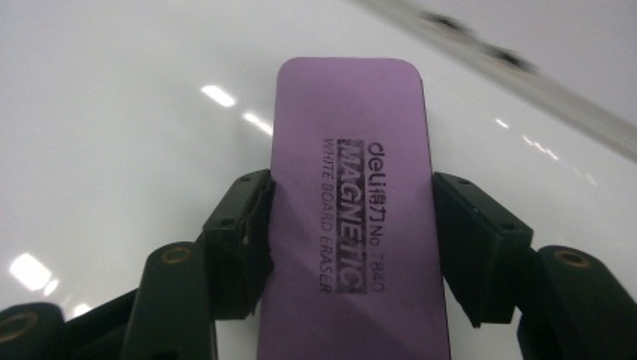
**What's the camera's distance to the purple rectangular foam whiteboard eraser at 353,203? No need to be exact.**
9 cm.

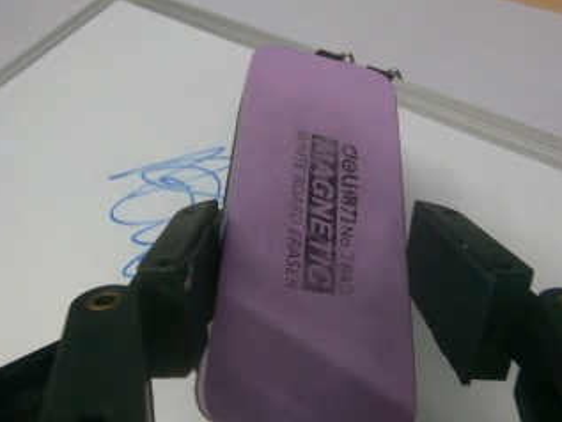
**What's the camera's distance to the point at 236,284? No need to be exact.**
8 cm.

